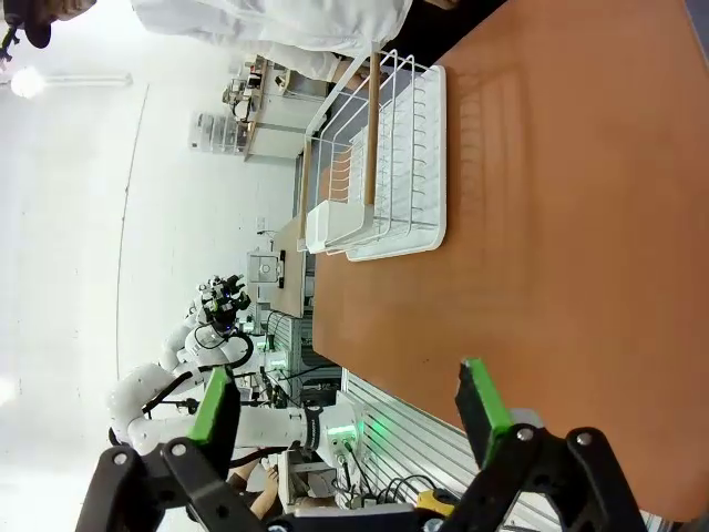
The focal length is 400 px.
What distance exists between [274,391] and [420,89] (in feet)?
6.869

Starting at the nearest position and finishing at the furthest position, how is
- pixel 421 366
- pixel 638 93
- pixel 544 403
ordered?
pixel 638 93
pixel 544 403
pixel 421 366

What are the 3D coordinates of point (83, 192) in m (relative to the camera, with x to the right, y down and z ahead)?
(-3.723, -1.117, 4.545)

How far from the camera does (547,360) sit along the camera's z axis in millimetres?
398

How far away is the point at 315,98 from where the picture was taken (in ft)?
13.886

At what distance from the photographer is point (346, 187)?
109.9cm

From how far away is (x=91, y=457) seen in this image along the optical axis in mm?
4269

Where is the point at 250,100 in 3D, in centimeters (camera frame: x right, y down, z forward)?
(-118.8, -197.7, 418.4)

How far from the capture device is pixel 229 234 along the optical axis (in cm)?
527.8

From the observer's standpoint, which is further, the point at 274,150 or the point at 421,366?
the point at 274,150

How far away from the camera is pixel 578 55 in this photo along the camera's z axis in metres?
0.354

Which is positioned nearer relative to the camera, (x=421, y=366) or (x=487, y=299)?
(x=487, y=299)

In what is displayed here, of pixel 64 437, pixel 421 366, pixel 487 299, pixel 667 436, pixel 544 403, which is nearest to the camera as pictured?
pixel 667 436

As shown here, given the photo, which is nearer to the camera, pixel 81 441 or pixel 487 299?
pixel 487 299

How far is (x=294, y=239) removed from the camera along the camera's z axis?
2414 mm

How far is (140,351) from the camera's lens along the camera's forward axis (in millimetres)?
4679

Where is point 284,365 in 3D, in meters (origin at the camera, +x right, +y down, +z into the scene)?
(-0.391, 0.504, 2.154)

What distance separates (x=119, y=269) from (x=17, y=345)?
1.932 m

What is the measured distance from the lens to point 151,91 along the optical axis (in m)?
4.904

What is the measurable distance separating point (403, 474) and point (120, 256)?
5091 millimetres

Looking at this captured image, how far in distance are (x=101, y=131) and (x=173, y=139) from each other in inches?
44.34

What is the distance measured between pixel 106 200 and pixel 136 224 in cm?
57.7

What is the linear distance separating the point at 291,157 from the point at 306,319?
3850 millimetres
